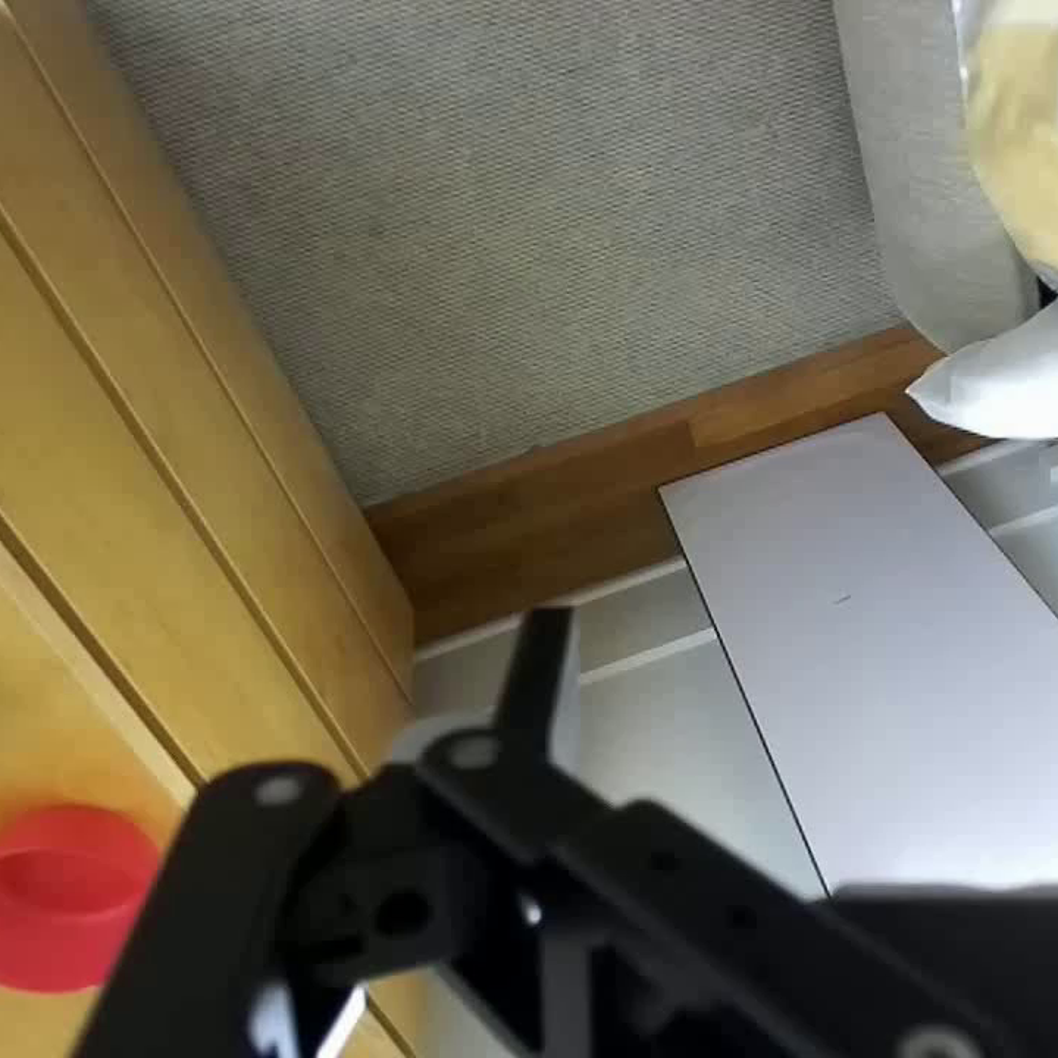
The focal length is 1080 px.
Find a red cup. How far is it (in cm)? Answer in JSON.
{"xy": [40, 905], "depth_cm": 66.3}
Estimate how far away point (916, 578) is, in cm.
124.0
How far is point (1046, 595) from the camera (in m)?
1.290
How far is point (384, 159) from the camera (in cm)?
122.6
